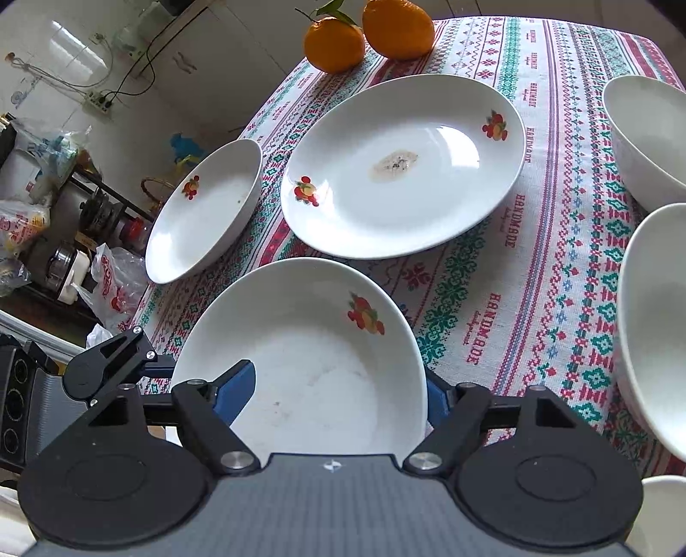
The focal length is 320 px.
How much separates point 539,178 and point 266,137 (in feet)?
1.051

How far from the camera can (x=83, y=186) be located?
1.231 m

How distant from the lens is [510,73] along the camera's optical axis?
215 mm

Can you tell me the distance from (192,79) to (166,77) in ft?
0.628

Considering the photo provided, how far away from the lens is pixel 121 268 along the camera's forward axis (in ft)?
3.441

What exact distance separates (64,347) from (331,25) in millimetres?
1128

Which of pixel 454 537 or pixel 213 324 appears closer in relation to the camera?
pixel 454 537

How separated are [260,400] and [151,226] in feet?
4.880

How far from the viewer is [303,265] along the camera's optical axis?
174 millimetres

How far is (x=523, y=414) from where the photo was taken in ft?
0.230

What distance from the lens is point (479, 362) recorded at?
150 mm

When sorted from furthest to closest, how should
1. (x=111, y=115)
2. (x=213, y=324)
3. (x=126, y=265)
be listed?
(x=111, y=115) > (x=126, y=265) > (x=213, y=324)

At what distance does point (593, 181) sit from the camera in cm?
14.6

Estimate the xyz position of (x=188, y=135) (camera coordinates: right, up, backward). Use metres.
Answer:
(-0.871, 0.968, -1.626)

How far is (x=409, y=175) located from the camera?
223 mm

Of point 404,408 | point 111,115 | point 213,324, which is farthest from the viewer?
point 111,115

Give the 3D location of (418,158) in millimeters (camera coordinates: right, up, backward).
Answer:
(67, 106, -226)

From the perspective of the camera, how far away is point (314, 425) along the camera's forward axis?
0.521ft

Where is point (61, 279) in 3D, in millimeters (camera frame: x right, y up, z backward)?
(-1158, 62, -999)

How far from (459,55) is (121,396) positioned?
40.2 cm

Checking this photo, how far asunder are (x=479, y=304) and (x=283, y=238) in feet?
0.538

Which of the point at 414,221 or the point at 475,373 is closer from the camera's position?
the point at 475,373

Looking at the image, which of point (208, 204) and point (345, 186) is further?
point (208, 204)
